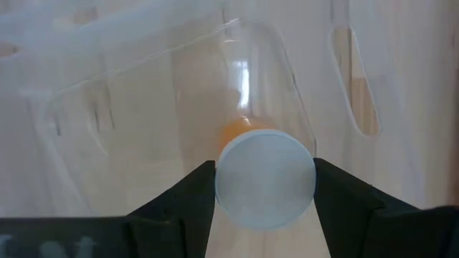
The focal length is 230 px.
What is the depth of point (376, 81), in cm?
17.6
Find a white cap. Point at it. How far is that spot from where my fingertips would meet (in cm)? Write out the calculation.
Where the fingertips would meet: pixel (253, 170), depth ≈ 10.9 cm
White cap: pixel (265, 176), depth ≈ 9.8 cm
Forward = object depth - fingertip depth = 9.8 - 10.9 = -1.1 cm
Right of the fingertips ≈ 0.4 cm
Down from the fingertips ≈ 0.1 cm
Straight-line distance = √(forward² + right² + down²) = √((-1.1)² + 0.4² + 0.1²) = 1.2 cm
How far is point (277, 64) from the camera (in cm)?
16.7
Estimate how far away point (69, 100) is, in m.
0.156
